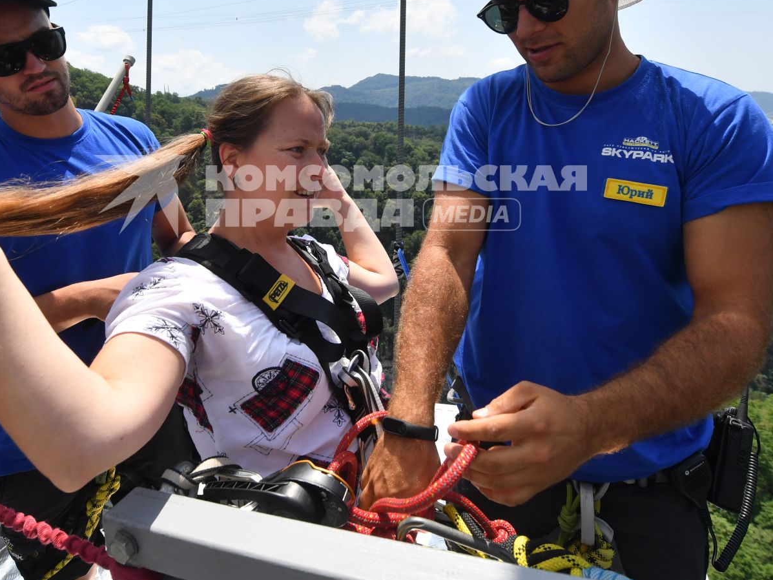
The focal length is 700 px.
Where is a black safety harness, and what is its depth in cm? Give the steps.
Position in the image: (305, 310)
Endpoints: (205, 234), (381, 402)
Size in the image = sqrt((381 - 205)^2 + (402 - 234)^2) = 243 px
Physical size ≈ 34.5 cm
Distance from the camera = focal length * physical size / size in the image = 700 * 34.5 / 243 = 99.4 cm
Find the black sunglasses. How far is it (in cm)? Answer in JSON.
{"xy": [534, 4], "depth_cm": 104.7}
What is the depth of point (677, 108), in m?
1.014
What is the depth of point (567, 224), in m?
1.031
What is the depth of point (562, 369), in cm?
103.5
